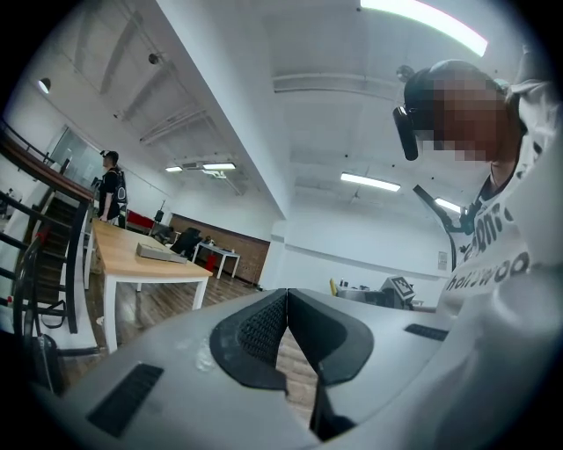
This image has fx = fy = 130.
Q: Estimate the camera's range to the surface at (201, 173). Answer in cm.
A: Somewhere near 391.6 cm.
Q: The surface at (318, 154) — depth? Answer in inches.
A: It's 99.3 in away.
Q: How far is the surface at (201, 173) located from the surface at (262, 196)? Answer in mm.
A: About 2325 mm, straight-line.
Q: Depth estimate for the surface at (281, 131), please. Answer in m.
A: 2.039 m.
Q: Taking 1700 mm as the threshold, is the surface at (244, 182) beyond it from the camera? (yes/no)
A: yes
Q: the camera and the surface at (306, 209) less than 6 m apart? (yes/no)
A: yes
